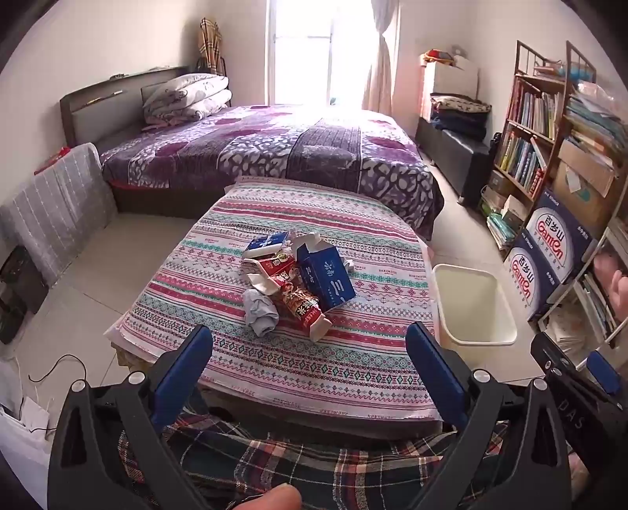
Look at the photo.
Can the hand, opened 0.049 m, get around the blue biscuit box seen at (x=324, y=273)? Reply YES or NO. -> NO
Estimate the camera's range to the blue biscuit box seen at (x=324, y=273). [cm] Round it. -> Somewhere near 42 cm.
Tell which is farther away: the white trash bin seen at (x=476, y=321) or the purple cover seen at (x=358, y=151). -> The purple cover is deeper.
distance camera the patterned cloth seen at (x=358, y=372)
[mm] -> 350 mm from the camera.
